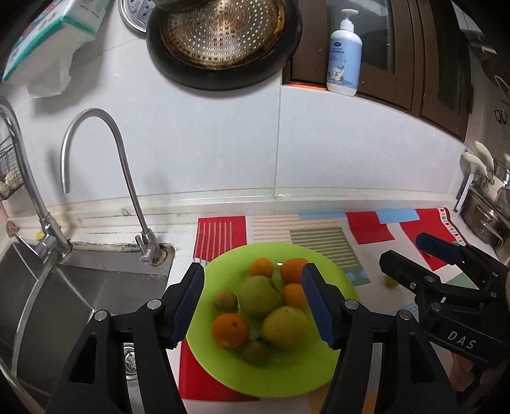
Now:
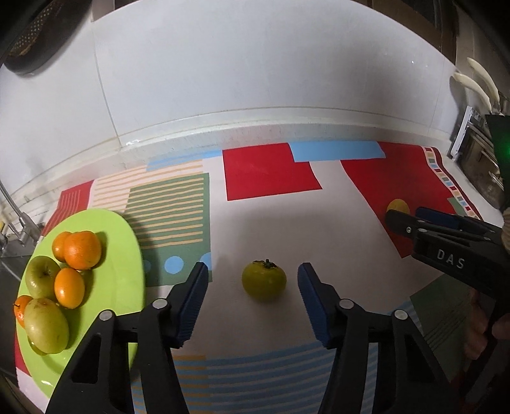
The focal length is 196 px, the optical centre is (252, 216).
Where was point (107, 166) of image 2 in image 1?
[260, 208]
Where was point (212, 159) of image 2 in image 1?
[342, 218]
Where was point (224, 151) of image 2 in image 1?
[346, 214]
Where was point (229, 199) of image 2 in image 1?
[358, 243]
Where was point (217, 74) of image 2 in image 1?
[350, 165]
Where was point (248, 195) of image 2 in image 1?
[366, 241]
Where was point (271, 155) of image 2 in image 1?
[369, 219]
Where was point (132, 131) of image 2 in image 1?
[287, 187]
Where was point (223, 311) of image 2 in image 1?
[380, 294]
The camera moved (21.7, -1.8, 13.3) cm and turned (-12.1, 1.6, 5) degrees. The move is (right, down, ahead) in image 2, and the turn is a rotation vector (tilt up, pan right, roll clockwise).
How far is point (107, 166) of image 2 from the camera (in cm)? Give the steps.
Match in image 1: (260, 208)
Lens distortion: too large to triangulate
Depth ≈ 22.7 cm
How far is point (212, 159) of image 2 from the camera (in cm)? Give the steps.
Match in image 1: (342, 218)
Lens distortion: too large to triangulate
Depth ≈ 23.8 cm
